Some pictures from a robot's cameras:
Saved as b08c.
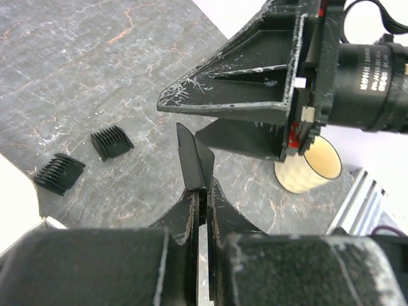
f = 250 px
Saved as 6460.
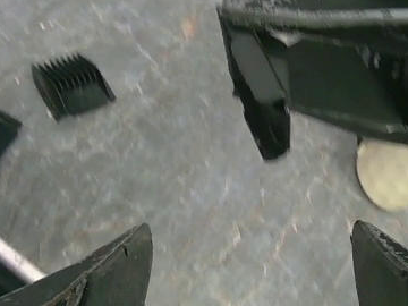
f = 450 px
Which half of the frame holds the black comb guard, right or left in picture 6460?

Left

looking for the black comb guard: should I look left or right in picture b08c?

Left

